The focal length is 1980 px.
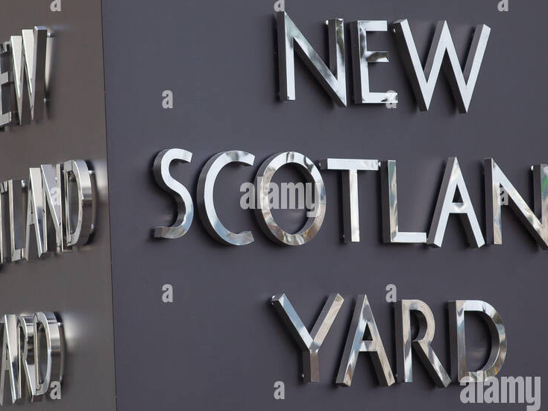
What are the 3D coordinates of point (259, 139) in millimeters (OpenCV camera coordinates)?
(-58, -256, 7707)

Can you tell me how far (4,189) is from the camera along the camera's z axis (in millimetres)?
8154

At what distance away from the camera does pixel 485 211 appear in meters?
8.04

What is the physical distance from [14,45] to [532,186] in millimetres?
2198

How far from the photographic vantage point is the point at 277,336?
7.58m

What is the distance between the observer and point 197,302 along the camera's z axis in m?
7.47

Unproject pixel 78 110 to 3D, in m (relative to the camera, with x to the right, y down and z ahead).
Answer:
(-0.75, -0.36, 7.61)

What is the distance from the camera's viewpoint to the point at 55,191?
25.2 ft

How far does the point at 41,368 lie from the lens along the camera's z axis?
7749 mm

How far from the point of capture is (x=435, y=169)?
8001 millimetres

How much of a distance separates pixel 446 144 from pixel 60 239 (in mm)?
1624

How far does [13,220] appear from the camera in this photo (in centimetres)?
810

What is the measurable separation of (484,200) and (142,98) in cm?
151

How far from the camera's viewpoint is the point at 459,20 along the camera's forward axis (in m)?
8.14

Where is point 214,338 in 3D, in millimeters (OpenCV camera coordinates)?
(-226, 502, 7475)

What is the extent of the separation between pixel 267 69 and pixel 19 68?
1.06 m

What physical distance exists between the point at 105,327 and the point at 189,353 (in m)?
0.34

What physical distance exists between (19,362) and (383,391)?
1.46 meters
